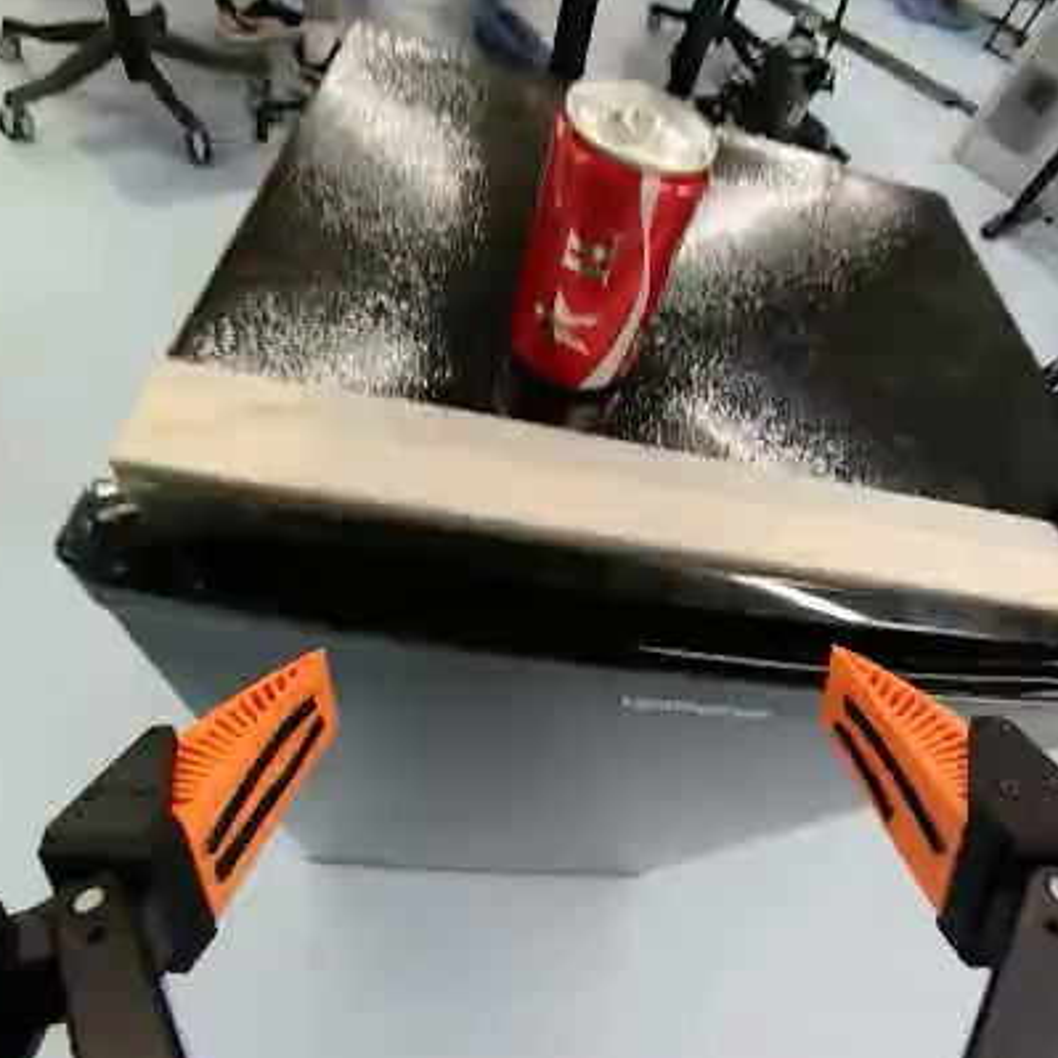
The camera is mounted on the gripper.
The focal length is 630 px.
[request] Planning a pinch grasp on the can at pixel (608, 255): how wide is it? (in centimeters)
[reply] 5.6 cm
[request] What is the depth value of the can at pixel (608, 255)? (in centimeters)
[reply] 23.0 cm
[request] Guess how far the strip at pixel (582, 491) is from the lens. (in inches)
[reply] 9.8 in
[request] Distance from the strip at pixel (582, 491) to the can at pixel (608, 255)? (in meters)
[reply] 0.087 m
